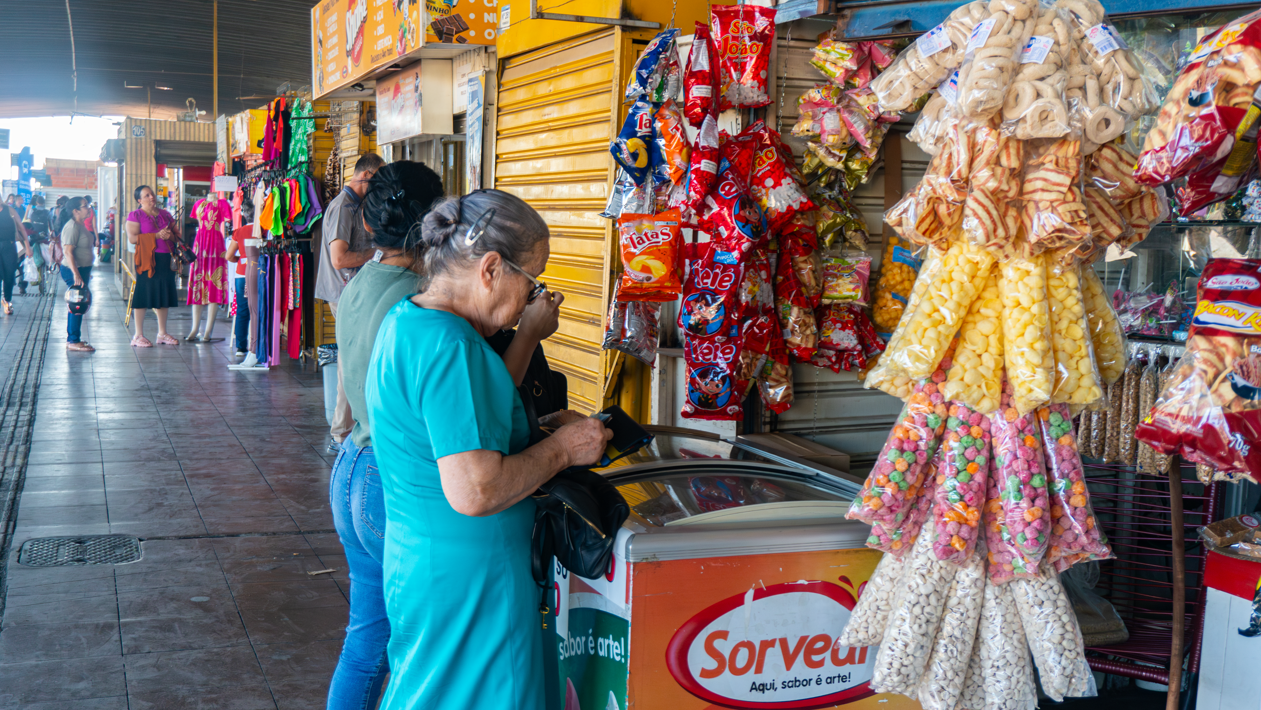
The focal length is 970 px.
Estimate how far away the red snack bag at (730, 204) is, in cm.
318.6
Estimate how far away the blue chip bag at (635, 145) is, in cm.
341.0
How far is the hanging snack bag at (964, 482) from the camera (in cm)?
190.5
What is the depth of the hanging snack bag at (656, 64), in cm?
337.7
